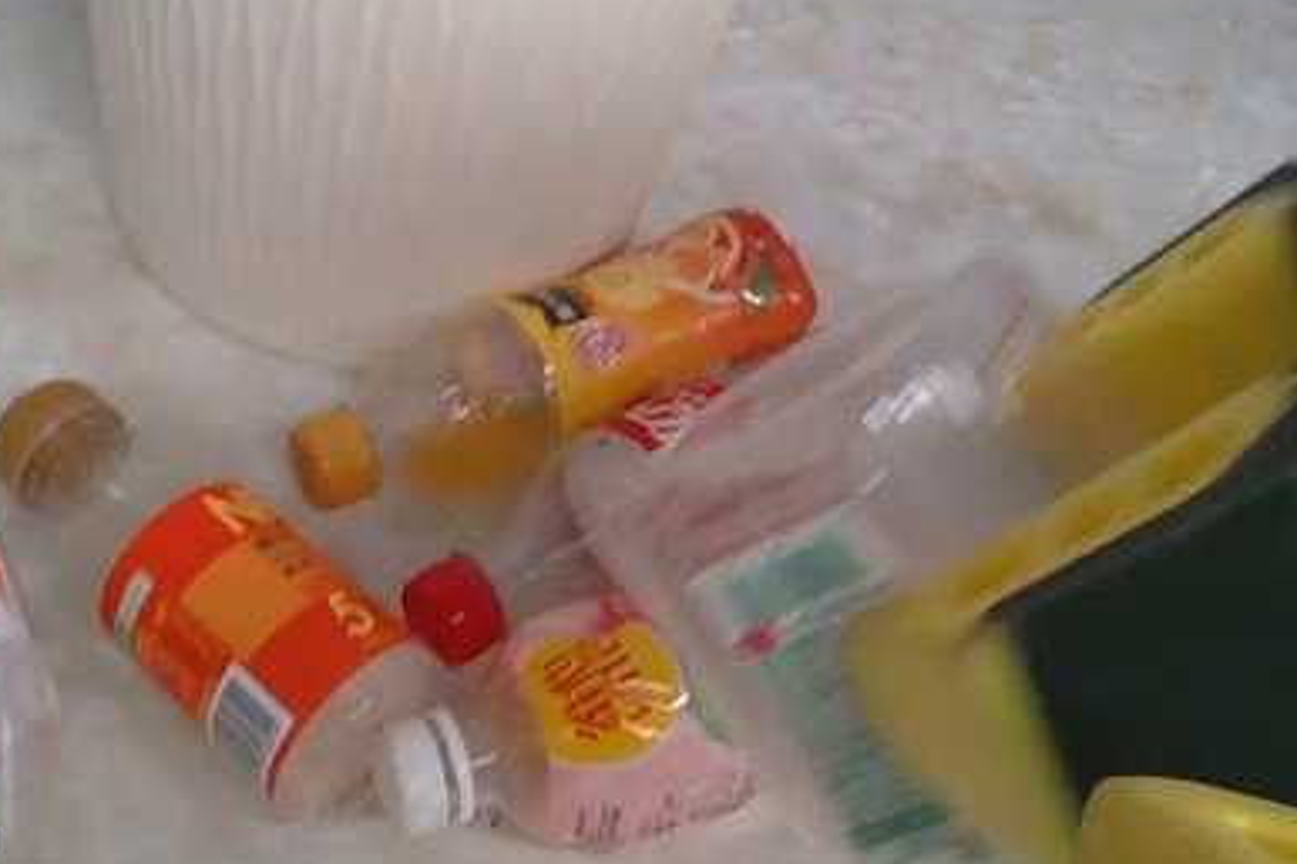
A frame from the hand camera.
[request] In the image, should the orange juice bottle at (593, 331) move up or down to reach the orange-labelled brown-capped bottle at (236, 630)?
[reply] down
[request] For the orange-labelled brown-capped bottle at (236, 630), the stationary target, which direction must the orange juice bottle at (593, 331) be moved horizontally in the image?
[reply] left
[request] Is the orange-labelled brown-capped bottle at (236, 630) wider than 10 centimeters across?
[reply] nope
